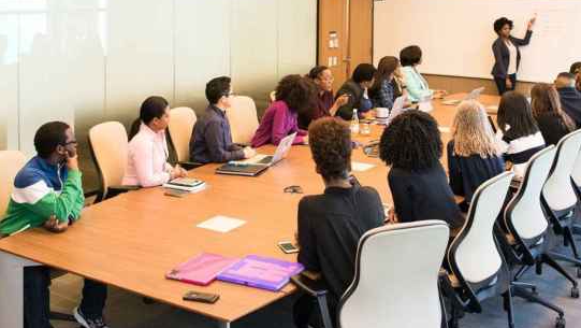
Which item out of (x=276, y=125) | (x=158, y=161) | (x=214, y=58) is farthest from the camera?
(x=214, y=58)

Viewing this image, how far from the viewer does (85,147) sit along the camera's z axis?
23.5 feet

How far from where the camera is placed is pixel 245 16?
9.02 m

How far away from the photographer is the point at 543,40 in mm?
10756

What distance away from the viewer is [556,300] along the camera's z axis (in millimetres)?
5117

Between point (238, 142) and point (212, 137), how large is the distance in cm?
123

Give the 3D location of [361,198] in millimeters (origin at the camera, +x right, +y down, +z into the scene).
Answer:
(304, 148, 3477)

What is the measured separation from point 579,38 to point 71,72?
671cm

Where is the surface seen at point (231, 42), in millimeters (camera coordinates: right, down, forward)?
(-641, -1318, 8820)

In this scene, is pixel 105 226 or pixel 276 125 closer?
pixel 105 226

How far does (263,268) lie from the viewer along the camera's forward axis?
3504mm

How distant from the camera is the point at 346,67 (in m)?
11.5

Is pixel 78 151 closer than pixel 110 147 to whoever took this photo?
No

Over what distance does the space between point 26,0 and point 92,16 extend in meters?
0.71

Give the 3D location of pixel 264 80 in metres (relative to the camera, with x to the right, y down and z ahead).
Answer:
(-0.31, -0.99, 9.62)

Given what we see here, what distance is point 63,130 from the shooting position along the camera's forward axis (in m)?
4.08

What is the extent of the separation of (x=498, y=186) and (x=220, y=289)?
140cm

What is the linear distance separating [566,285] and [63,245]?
10.9 ft

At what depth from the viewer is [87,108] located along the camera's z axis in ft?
23.3

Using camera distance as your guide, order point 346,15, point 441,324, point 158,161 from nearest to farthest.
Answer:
point 441,324
point 158,161
point 346,15

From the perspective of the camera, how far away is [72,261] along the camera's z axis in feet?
11.8

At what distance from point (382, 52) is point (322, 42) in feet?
5.29

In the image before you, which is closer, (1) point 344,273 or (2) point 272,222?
(1) point 344,273
